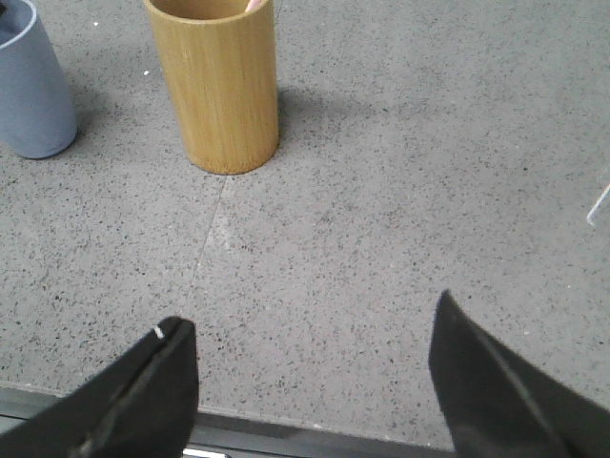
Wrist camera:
fingertip-to-bamboo cylinder at <214, 47> lateral offset = left: 0.057 m
fingertip-to-blue cup at <36, 110> lateral offset = left: 0.200 m
the blue cup at <36, 110> forward distance from tips along the approach axis = 0.255 m
